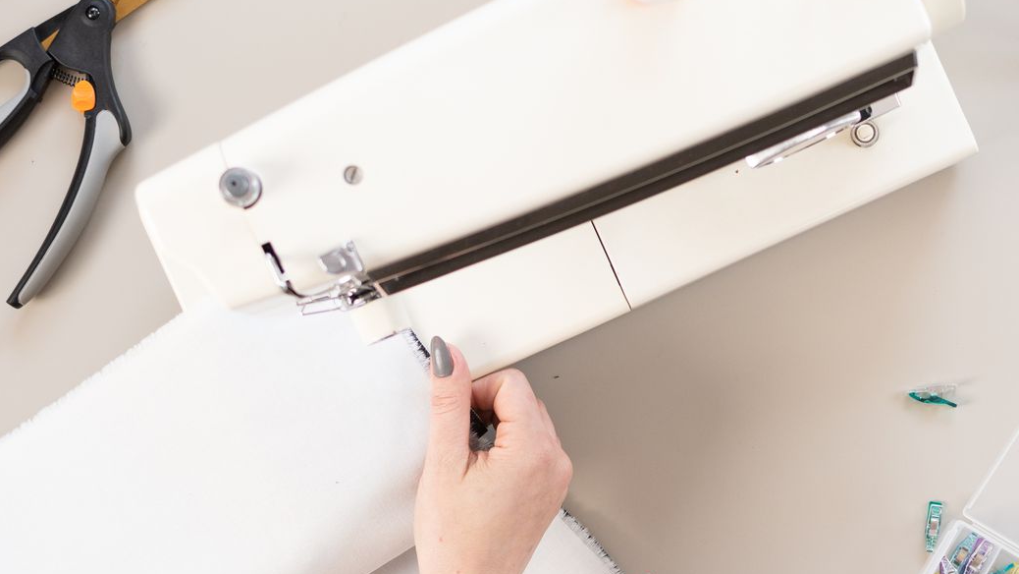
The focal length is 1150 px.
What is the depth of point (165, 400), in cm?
53.3
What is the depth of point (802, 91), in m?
0.395
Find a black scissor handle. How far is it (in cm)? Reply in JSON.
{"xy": [97, 136], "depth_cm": 56.3}
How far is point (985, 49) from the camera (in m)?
0.565
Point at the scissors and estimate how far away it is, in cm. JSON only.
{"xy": [40, 67], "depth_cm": 56.7}
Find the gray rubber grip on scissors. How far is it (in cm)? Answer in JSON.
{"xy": [74, 206], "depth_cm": 56.5}
